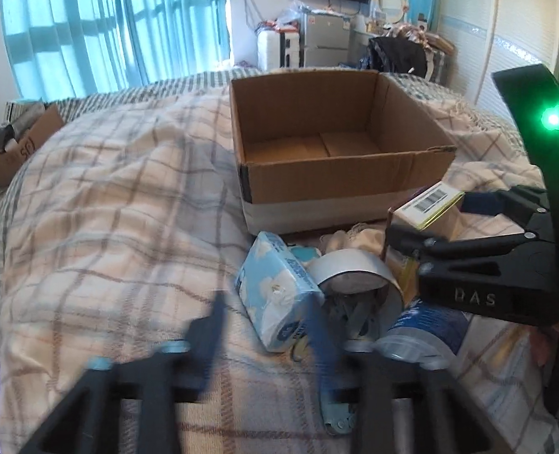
1. How far away from the viewer does the point at (346, 385) sit?
2.5 in
2. Along the viewing direction, how far away is the grey tape roll? Don't guess: give "unknown" if it isn't shown.
6.9 in
3. Report the depth value at the blue tissue pack. Don't guess: give "unknown" if it isn't shown.
6.0 in
